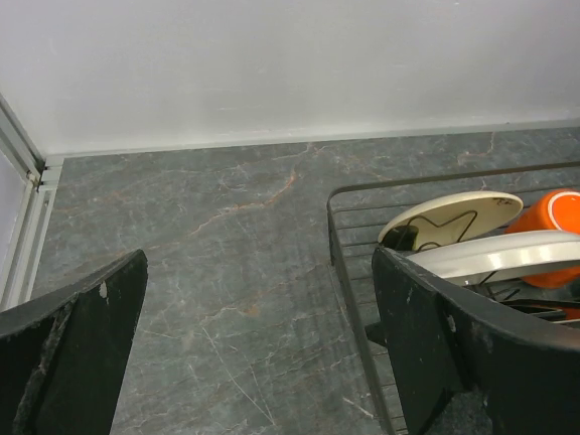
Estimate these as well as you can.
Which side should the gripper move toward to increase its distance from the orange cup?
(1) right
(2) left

2

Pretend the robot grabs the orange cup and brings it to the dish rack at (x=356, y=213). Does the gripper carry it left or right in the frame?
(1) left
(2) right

1

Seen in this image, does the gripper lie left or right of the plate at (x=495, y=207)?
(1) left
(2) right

1

